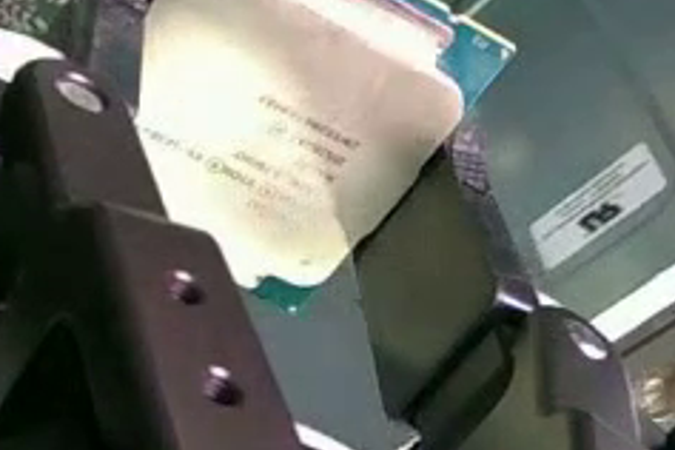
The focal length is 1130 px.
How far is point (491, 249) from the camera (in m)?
0.135
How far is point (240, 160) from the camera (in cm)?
15.0
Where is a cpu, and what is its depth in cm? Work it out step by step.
Position in the image: (277, 112)
Edge pixels: (143, 26), (410, 184)
Apparent span = √((410 − 143)² + (184 − 26)²) = 310 px
Actual span ≈ 4.2 cm
Distance from the camera = focal length × actual span ÷ apparent span = 1130 × 4.2 ÷ 310 = 15.3 cm
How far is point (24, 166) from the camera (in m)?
0.104
